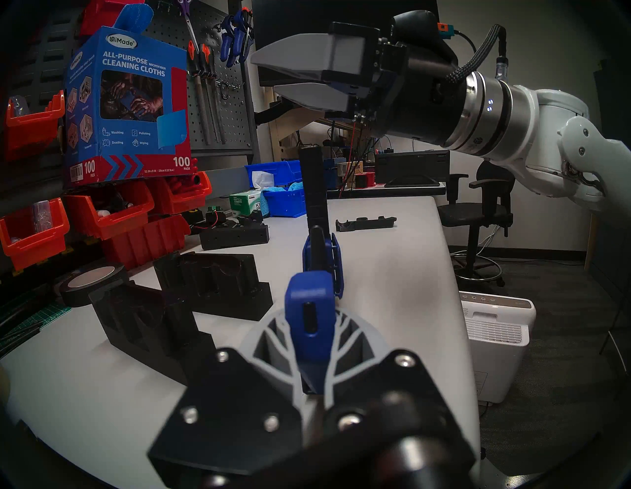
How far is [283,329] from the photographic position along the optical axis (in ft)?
0.324

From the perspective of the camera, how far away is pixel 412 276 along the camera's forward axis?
28.2cm

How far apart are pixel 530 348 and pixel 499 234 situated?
138.8 cm

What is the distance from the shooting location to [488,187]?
1.213 m

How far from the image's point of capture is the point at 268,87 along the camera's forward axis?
3.571 ft

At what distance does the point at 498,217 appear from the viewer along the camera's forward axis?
1.312 meters

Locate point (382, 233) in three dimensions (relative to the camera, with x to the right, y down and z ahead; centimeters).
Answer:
(12.9, -2.3, 45.1)

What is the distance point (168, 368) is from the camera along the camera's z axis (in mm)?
158

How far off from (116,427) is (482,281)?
1.911m

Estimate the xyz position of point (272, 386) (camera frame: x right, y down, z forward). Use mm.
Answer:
(-12, 41, 67)

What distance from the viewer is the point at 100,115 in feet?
0.876

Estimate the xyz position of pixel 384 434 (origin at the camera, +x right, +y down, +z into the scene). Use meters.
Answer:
(0.016, 0.044, 0.050)

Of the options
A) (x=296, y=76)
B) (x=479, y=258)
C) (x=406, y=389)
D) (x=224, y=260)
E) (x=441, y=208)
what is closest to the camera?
(x=406, y=389)

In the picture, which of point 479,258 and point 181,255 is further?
point 479,258

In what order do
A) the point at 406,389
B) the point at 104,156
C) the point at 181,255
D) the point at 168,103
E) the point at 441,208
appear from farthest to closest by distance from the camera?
the point at 441,208
the point at 168,103
the point at 104,156
the point at 181,255
the point at 406,389

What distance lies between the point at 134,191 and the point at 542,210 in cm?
284.0

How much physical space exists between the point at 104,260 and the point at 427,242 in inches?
25.55

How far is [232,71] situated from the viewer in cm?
75.5

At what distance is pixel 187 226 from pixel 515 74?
270.5cm

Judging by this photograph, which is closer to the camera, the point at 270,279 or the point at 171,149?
the point at 270,279

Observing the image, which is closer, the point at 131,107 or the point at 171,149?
the point at 131,107

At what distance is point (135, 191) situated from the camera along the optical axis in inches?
14.66

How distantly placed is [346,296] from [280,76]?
2.210ft
